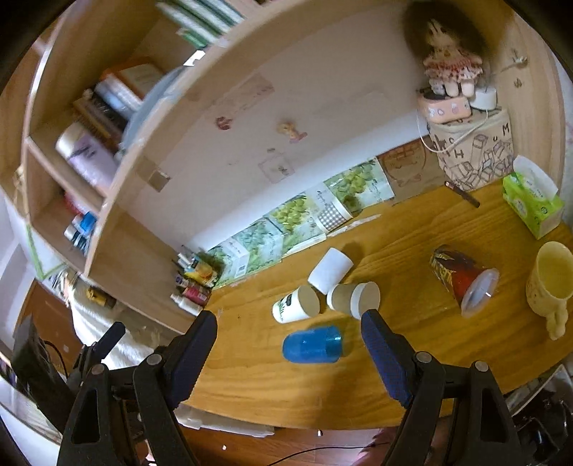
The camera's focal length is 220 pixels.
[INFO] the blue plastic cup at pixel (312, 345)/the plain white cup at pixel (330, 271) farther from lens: the plain white cup
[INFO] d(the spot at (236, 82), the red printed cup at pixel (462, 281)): 0.56 metres
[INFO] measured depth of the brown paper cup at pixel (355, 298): 0.35 metres
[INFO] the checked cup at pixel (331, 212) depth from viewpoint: 0.54 metres
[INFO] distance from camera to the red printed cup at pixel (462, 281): 0.24 metres
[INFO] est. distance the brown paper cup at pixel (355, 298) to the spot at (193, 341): 0.31 metres
